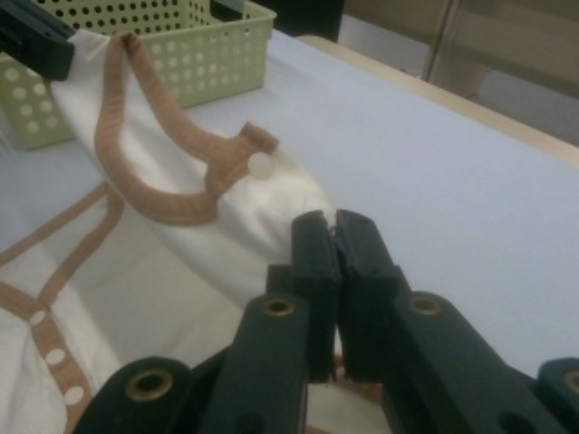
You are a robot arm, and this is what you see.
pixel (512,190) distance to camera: 355 millimeters.
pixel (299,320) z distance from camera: 64 millimeters.
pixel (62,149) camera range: 354 millimeters.
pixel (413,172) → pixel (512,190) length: 91 millimeters.
